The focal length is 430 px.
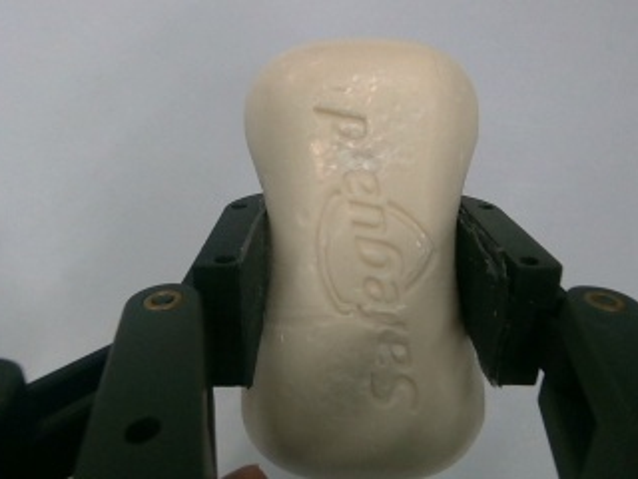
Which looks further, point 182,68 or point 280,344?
point 182,68

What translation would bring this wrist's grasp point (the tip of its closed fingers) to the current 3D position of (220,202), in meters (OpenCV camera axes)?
(-0.050, -0.011, 0.078)

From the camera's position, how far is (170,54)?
201 mm

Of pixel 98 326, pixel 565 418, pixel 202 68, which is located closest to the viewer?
pixel 565 418

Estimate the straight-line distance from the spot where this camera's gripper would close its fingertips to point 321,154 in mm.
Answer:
32

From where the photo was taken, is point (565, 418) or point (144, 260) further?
point (144, 260)

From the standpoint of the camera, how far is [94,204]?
0.609ft

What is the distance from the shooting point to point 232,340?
74mm

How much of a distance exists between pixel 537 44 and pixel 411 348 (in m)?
0.190

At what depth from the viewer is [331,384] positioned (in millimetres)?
75

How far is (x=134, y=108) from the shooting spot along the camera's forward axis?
195mm

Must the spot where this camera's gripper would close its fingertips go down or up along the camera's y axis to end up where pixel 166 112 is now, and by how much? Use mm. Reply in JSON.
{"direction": "up", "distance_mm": 52}

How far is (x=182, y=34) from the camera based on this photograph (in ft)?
0.667

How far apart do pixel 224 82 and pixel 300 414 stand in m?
0.163

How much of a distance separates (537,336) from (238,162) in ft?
0.482

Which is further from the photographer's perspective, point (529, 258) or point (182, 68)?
point (182, 68)

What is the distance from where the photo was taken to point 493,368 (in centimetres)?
7.3

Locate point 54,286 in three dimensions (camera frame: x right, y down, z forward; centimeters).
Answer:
(-10.7, 1.9, 17.8)

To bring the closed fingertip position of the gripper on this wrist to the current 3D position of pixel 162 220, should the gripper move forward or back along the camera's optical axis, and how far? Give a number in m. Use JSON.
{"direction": "forward", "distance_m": 0.077}

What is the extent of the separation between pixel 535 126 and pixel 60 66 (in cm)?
21.8

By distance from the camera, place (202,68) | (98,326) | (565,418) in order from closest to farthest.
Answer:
1. (565,418)
2. (98,326)
3. (202,68)

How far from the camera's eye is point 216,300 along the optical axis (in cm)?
7.3

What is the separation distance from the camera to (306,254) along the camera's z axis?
3.12 inches

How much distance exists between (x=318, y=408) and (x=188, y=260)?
120mm

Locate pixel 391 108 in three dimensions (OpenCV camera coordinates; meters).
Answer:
(0.013, -0.023, 0.077)

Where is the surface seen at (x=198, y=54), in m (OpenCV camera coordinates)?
(-0.056, -0.085, 0.201)

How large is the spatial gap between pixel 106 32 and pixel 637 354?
233mm
